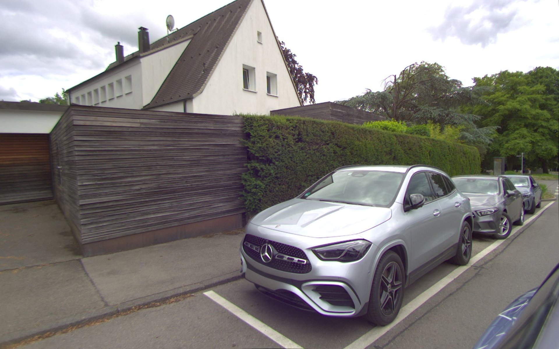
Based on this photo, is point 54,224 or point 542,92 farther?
point 542,92

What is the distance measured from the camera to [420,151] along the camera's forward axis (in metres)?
11.3

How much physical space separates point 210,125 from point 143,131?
4.28 ft

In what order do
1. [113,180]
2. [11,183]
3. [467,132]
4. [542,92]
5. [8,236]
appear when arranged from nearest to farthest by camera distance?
1. [113,180]
2. [8,236]
3. [11,183]
4. [467,132]
5. [542,92]

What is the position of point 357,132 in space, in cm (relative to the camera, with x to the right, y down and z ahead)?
(239, -109, 849)

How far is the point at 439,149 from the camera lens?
41.1 feet

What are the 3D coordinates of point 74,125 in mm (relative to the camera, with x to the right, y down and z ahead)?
(-3043, -666, 4369)

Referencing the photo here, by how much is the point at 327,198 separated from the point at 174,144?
310cm

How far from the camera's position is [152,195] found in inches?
202

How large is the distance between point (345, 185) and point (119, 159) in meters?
3.87

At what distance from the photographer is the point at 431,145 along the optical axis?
39.5ft

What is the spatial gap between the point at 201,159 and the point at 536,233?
8.11 meters

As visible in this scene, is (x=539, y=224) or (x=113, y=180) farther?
(x=539, y=224)

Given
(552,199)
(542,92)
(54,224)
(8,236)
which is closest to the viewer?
(8,236)

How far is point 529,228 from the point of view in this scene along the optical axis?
7.64 metres

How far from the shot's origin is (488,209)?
6591mm

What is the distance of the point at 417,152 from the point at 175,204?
30.8 ft

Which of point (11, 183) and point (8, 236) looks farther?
point (11, 183)

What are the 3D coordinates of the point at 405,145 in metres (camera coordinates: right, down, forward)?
(4.72, -0.91, 10.52)

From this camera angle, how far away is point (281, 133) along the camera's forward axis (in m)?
6.68

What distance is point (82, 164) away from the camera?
4.44 m

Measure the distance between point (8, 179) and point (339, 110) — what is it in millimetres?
13563

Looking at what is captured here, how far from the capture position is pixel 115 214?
15.6 feet
